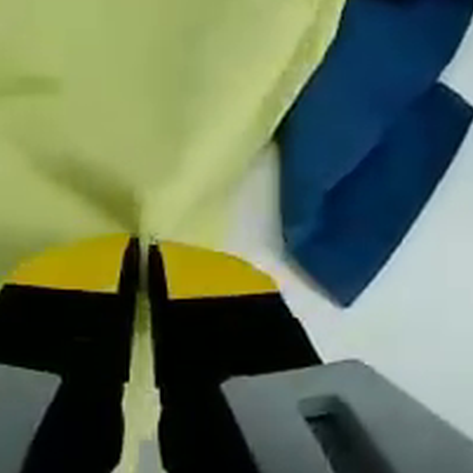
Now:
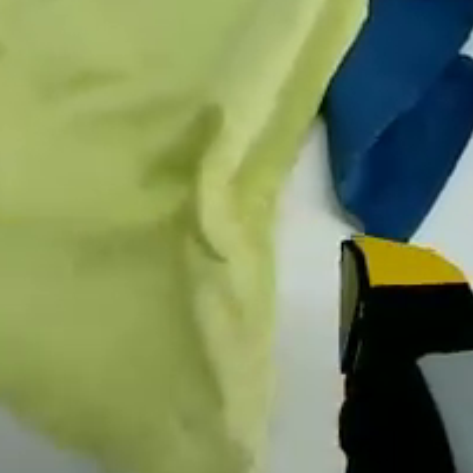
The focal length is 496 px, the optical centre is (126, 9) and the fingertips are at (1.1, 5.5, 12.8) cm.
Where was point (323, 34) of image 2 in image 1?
[285, 43]
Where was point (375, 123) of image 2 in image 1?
[335, 157]
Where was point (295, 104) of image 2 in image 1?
[244, 124]
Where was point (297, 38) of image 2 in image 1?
[253, 46]
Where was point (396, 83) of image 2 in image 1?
[363, 111]
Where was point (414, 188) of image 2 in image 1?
[371, 240]
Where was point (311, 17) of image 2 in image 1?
[273, 22]
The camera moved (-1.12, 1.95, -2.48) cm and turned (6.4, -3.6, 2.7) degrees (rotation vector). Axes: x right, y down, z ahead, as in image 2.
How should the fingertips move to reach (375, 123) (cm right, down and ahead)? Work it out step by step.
Match in image 1: (335, 157)
Lens distortion: noticeable, but triangulation still works here
With the camera's turn undone = (335, 157) rotated by (-6.4, 3.6, -2.7) degrees = (391, 214)
Parallax in y = 214 − 123 = 91 px
Pixels from centre = 214 − 9 = 205 px
Depth = (focal length × move down − pixels from centre × move ahead) ÷ parallax = (496 × 1.95 − 205 × (-2.48)) ÷ 91 = (967.2 − (-508.4)) ÷ 91 = 1475.6 ÷ 91 = 16.2 cm
Right of the camera ≈ 9.0 cm
Down from the camera ≈ 4.2 cm
Offset = (right, down, depth) − fingertips = (9.0, 4.2, 16.2) − (1.1, 5.5, 12.8) = (7.9, -1.3, 3.4) cm
Between the fingers? no
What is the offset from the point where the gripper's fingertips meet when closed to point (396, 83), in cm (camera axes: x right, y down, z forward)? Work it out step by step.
Match in image 1: (363, 111)
Lens distortion: noticeable, but triangulation still works here
With the camera's turn undone = (363, 111) rotated by (-6.4, 3.6, -2.7) degrees = (417, 162)
Parallax in y = 162 − 83 = 79 px
Pixels from centre = 162 − 9 = 153 px
Depth = (focal length × move down − pixels from centre × move ahead) ÷ parallax = (496 × 1.95 − 153 × (-2.48)) ÷ 79 = (967.2 − (-379.44)) ÷ 79 = 1346.64 ÷ 79 = 17.0 cm
Right of the camera ≈ 10.4 cm
Down from the camera ≈ 2.9 cm
Offset = (right, down, depth) − fingertips = (10.4, 2.9, 17.0) − (1.1, 5.5, 12.8) = (9.3, -2.6, 4.2) cm
Between the fingers? no
